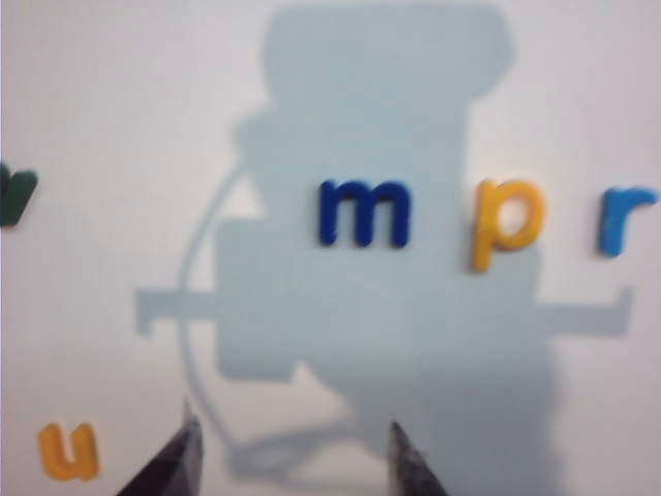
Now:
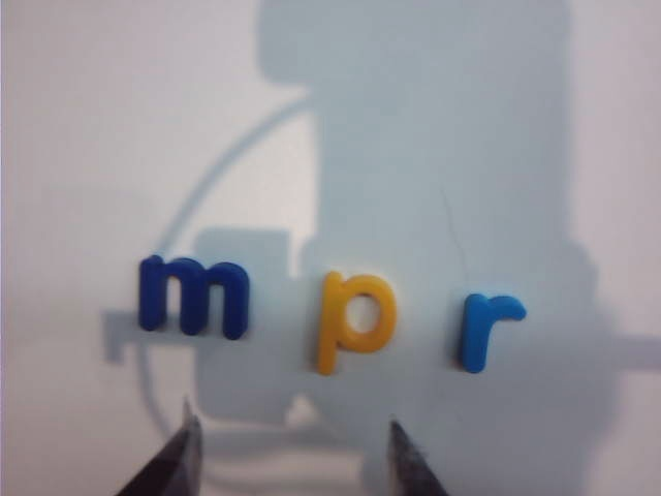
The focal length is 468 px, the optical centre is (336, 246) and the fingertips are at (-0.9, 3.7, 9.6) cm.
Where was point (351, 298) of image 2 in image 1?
[503, 200]
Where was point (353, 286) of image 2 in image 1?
[505, 190]
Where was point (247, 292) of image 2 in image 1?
[411, 204]
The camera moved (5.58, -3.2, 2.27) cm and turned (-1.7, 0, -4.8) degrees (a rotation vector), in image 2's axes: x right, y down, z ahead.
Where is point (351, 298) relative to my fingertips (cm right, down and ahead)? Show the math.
Same point in image 1: (503, 200)
Lens distortion: small
Corrected for the turn = (503, 200) rotated by (1.7, 0, 4.8) degrees = (507, 200)
Parallax in x = 507 - 351 = 156 px
Pixels from centre = 507 - 336 = 171 px
Depth = (focal length * move right - pixels from centre * move ahead) / parallax = (468 * 5.58 - 171 * 2.27) / 156 = (2611.44 - 388.17) / 156 = 2223.27 / 156 = 14.3 cm
Right of the camera = (x - centre x) * depth / focal length = (351 - 336) * 14.3 / 468 = 0.5 cm
Down from the camera = (y - centre y) * depth / focal length = (298 - 246) * 14.3 / 468 = 1.6 cm
Offset = (right, down, depth) - fingertips = (0.5, 1.6, 14.3) - (-0.9, 3.7, 9.6) = (1.4, -2.1, 4.7) cm
Between the fingers? no
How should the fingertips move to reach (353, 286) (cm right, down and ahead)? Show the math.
Same point in image 1: (505, 190)
Lens distortion: small
Corrected for the turn = (505, 190) rotated by (1.7, 0, 4.8) degrees = (510, 190)
Parallax in x = 510 - 353 = 157 px
Pixels from centre = 510 - 336 = 174 px
Depth = (focal length * move right - pixels from centre * move ahead) / parallax = (468 * 5.58 - 174 * 2.27) / 157 = (2611.44 - 394.98) / 157 = 2216.46 / 157 = 14.1 cm
Right of the camera = (x - centre x) * depth / focal length = (353 - 336) * 14.1 / 468 = 0.5 cm
Down from the camera = (y - centre y) * depth / focal length = (286 - 246) * 14.1 / 468 = 1.2 cm
Offset = (right, down, depth) - fingertips = (0.5, 1.2, 14.1) - (-0.9, 3.7, 9.6) = (1.4, -2.5, 4.5) cm
Between the fingers? no
